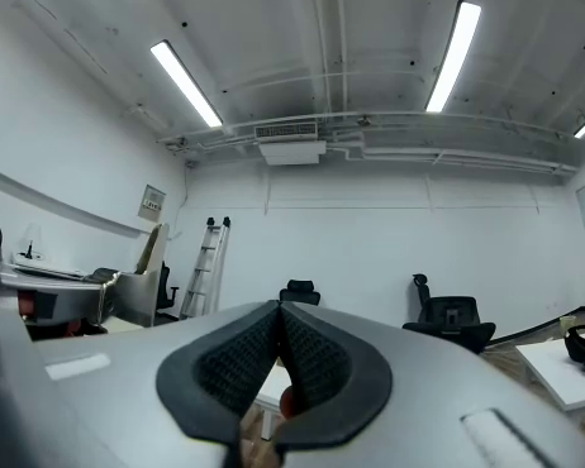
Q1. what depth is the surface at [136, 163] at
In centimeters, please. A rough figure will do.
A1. Estimated at 704 centimeters.

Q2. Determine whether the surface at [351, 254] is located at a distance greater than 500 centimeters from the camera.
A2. yes

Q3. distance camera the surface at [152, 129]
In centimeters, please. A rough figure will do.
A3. 751 centimeters, roughly.

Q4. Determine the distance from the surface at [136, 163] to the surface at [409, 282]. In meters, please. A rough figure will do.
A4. approx 13.41 meters

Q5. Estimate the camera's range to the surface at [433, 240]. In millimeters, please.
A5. Somewhere near 7579 millimeters.

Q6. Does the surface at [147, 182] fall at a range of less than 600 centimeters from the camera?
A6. no

